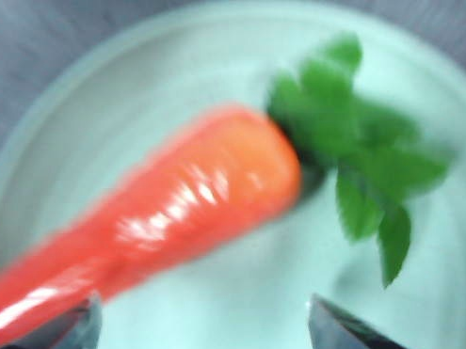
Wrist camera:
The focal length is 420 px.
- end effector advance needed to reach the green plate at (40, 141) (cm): 8
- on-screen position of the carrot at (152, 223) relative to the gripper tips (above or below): above
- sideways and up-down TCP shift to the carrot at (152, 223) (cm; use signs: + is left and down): +2, -2
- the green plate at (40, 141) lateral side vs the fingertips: left
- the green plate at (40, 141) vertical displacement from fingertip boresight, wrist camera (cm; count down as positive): -4
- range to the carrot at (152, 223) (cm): 14
